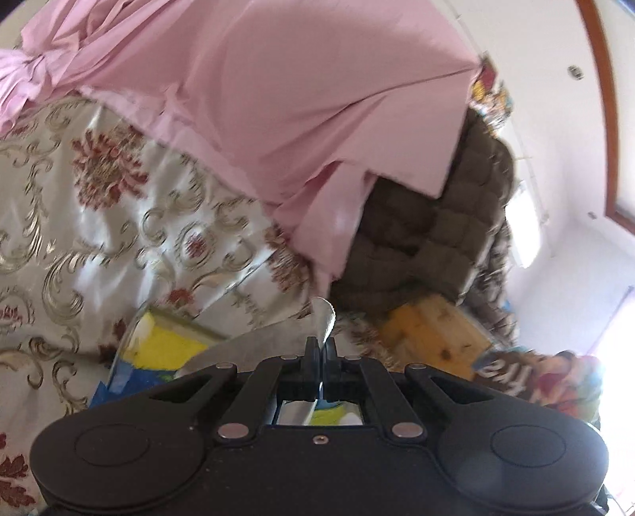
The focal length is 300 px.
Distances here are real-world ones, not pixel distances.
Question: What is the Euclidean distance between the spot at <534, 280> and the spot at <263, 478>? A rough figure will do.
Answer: around 3.11 meters

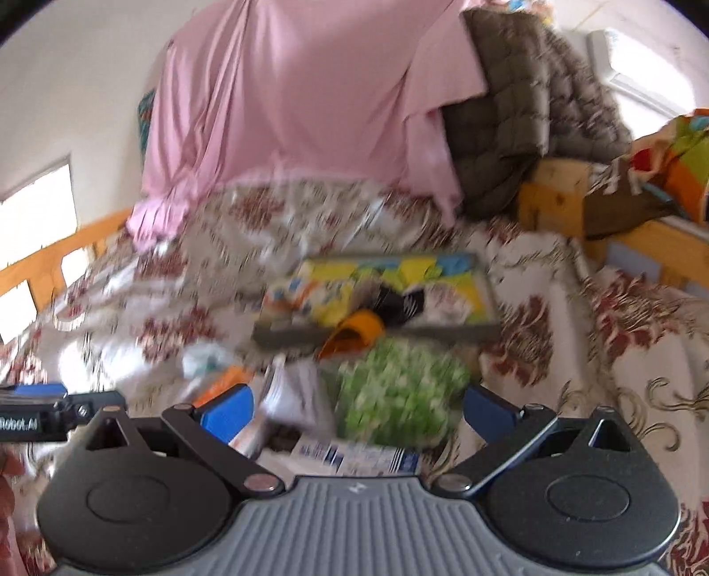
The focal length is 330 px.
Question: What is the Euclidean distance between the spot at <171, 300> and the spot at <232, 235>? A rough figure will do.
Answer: around 0.22 meters

